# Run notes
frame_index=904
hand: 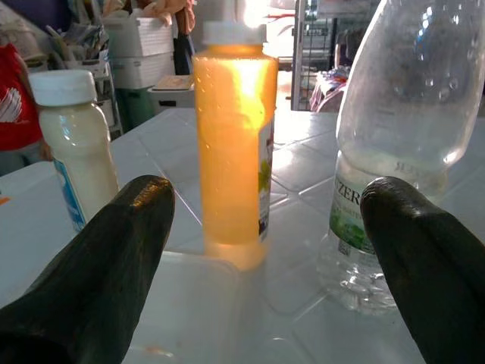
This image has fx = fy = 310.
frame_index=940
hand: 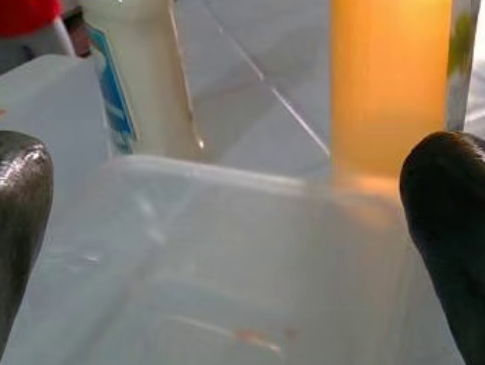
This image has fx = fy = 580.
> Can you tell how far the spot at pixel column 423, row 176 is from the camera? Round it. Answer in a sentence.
It's about 10 cm away.
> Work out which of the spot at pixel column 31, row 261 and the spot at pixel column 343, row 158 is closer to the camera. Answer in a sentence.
The spot at pixel column 31, row 261 is closer to the camera.
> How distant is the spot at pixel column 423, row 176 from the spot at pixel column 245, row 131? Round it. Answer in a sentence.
It comes to 22 cm.
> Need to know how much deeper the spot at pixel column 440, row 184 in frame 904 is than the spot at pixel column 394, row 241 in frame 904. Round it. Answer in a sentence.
The spot at pixel column 440, row 184 in frame 904 sits 6 cm further back.
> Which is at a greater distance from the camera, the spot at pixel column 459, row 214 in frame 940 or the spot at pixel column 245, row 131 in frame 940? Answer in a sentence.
The spot at pixel column 245, row 131 in frame 940, it's more distant.
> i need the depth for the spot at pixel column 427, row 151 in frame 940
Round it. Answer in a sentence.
It's 10 cm away.
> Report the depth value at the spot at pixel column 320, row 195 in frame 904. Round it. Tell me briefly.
34 cm, roughly.
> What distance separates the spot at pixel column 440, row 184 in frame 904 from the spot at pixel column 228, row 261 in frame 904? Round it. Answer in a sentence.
It comes to 14 cm.
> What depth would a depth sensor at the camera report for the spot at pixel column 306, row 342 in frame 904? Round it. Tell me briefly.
18 cm from the camera.
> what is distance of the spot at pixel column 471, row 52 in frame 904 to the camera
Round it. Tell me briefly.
Looks like 12 cm.
